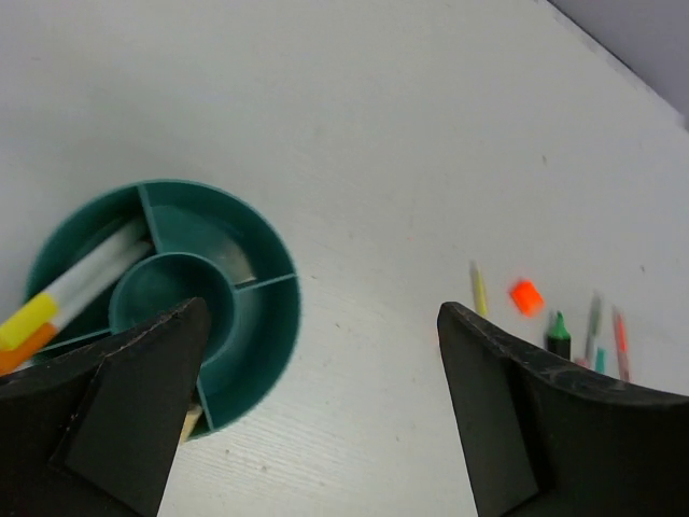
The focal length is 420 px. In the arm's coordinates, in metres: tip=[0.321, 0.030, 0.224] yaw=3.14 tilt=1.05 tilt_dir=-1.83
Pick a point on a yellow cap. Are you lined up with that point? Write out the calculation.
Yellow cap: pixel (41, 307)
Going straight down, the gripper lands at: (234, 309)
Gap right in the picture ≈ -0.107 m
Gap up in the picture ≈ 0.001 m
Picture right, in the arm's axes = (cos(yaw), sin(yaw)) = (cos(3.14), sin(3.14)) = (-1.000, 0.002)
Picture up, in the arm's axes = (-sin(yaw), cos(yaw)) = (-0.002, -1.000)
Move = gap right * picture right + gap up * picture up = -0.107 * (-1.000, 0.002) + 0.001 * (-0.002, -1.000) = (0.107, -0.001) m
New position = tip + move = (0.321, 0.030) + (0.107, -0.001) = (0.428, 0.029) m
Length of the move = sqrt(0.107^2 + (-0.001)^2) = 0.107 m
Lined up (within 0.02 m)? 0.107 >= 0.02, so no
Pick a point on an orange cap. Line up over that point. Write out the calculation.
Orange cap: pixel (530, 302)
Going straight down, the gripper lands at: (234, 309)
Gap right in the picture ≈ 0.310 m
Gap up in the picture ≈ 0.006 m
Picture right, in the arm's axes = (cos(yaw), sin(yaw)) = (cos(3.14), sin(3.14)) = (-1.000, 0.002)
Picture up, in the arm's axes = (-sin(yaw), cos(yaw)) = (-0.002, -1.000)
Move = gap right * picture right + gap up * picture up = 0.310 * (-1.000, 0.002) + 0.006 * (-0.002, -1.000) = (-0.310, -0.005) m
New position = tip + move = (0.321, 0.030) + (-0.310, -0.005) = (0.011, 0.025) m
Length of the move = sqrt((-0.310)^2 + (-0.005)^2) = 0.310 m
Already lined up (within 0.02 m)? 0.310 >= 0.02, so no
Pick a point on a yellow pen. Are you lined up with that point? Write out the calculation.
Yellow pen: pixel (477, 280)
Going straight down, the gripper lands at: (234, 309)
Gap right in the picture ≈ 0.249 m
Gap up in the picture ≈ 0.028 m
Picture right, in the arm's axes = (cos(yaw), sin(yaw)) = (cos(3.14), sin(3.14)) = (-1.000, 0.002)
Picture up, in the arm's axes = (-sin(yaw), cos(yaw)) = (-0.002, -1.000)
Move = gap right * picture right + gap up * picture up = 0.249 * (-1.000, 0.002) + 0.028 * (-0.002, -1.000) = (-0.249, -0.028) m
New position = tip + move = (0.321, 0.030) + (-0.249, -0.028) = (0.072, 0.002) m
Length of the move = sqrt((-0.249)^2 + (-0.028)^2) = 0.251 m
Lined up (within 0.02 m)? 0.251 >= 0.02, so no
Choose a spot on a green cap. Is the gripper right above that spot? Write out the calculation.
Green cap: pixel (558, 333)
Going straight down, the gripper lands at: (234, 309)
Gap right in the picture ≈ 0.352 m
Gap up in the picture ≈ -0.027 m
Picture right, in the arm's axes = (cos(yaw), sin(yaw)) = (cos(3.14), sin(3.14)) = (-1.000, 0.002)
Picture up, in the arm's axes = (-sin(yaw), cos(yaw)) = (-0.002, -1.000)
Move = gap right * picture right + gap up * picture up = 0.352 * (-1.000, 0.002) + (-0.027) * (-0.002, -1.000) = (-0.352, 0.028) m
New position = tip + move = (0.321, 0.030) + (-0.352, 0.028) = (-0.031, 0.058) m
Length of the move = sqrt((-0.352)^2 + 0.028^2) = 0.353 m
Lined up (within 0.02 m)? 0.353 >= 0.02, so no
